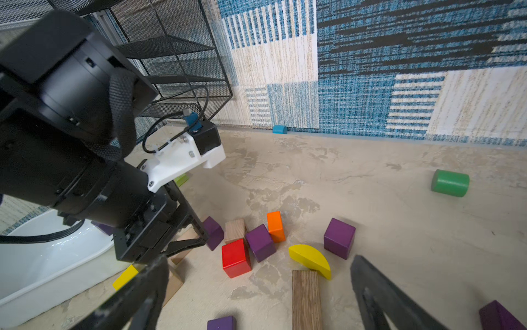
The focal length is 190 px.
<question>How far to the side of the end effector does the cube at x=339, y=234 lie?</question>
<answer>3.7 inches right, roughly.</answer>
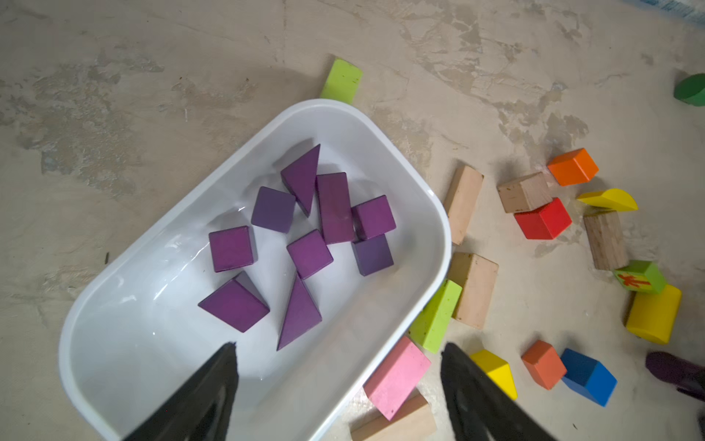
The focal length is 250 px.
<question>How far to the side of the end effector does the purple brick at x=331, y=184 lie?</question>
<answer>0.3 inches left, roughly.</answer>
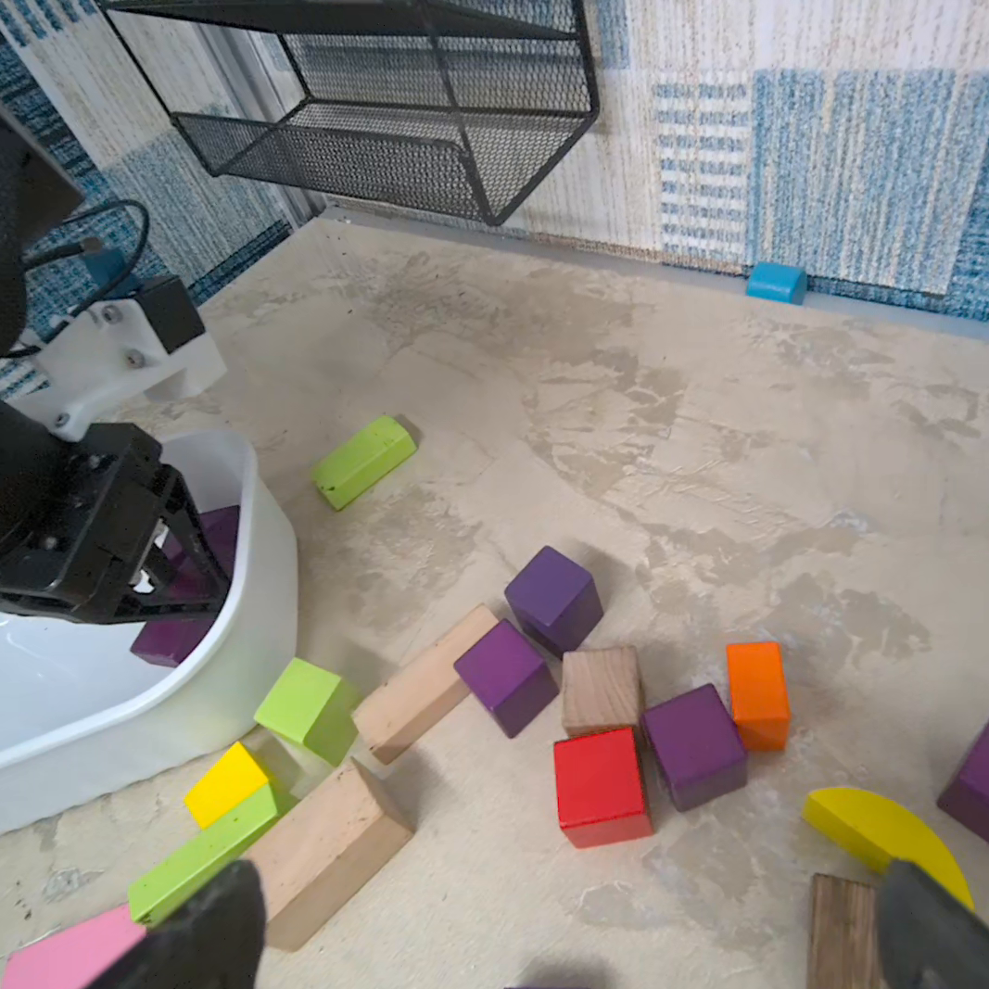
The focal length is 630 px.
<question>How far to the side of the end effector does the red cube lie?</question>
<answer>0.4 inches right, roughly.</answer>
